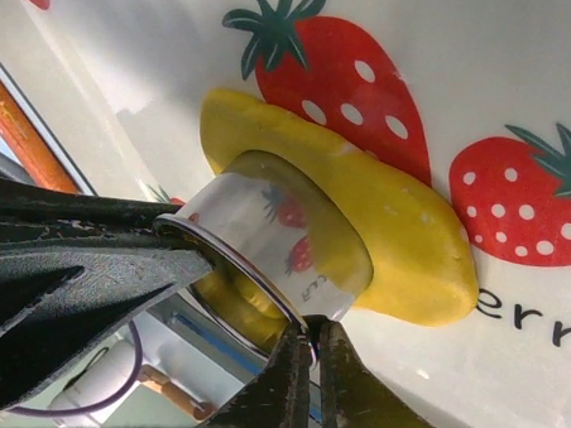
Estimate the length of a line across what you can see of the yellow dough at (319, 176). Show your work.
Physical span ≈ 8.4 cm
Edge pixels: (229, 91), (465, 314)
Apparent span = √((465 − 229)² + (314 − 91)²) = 325 px
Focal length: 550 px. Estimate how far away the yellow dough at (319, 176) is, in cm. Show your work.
Depth = focal length × physical span ÷ apparent span = 550 × 8.4 ÷ 325 = 14.2 cm
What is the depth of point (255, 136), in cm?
14.4
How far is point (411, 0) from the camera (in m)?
0.087
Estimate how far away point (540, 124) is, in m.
0.088
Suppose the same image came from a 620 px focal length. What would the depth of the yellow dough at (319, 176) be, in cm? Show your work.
Depth = focal length × physical span ÷ apparent span = 620 × 8.4 ÷ 325 = 16.0 cm
